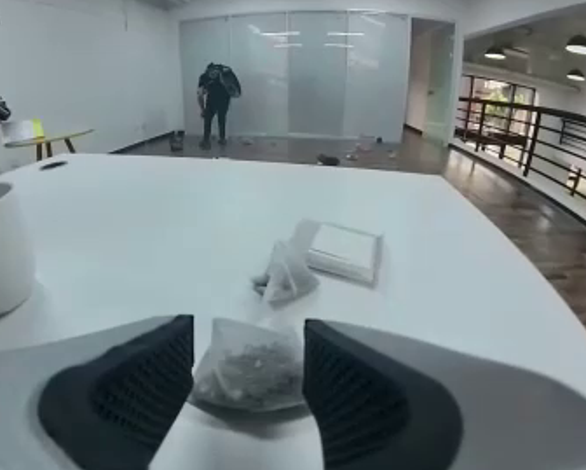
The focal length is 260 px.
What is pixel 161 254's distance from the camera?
21.2 cm

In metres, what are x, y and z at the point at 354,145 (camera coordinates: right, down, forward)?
(1.020, -1.401, 4.104)

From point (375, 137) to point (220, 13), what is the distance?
11.713ft

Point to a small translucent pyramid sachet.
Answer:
(248,369)

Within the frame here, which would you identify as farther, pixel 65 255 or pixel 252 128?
pixel 252 128

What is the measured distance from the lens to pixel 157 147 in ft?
11.866

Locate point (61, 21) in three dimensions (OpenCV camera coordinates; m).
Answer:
(-2.513, -2.322, 1.673)

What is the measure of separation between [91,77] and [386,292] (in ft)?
12.769

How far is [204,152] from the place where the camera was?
3.391m

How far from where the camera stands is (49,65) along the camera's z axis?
1.747m

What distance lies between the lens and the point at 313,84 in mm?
4148

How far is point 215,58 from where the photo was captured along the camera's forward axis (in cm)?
395.8

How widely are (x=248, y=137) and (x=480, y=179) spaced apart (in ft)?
11.807

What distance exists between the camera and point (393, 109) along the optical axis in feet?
14.038

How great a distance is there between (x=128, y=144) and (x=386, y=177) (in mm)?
4116

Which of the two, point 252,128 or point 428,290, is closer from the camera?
point 428,290

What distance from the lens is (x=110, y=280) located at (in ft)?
0.575

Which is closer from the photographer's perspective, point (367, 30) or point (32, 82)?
point (32, 82)
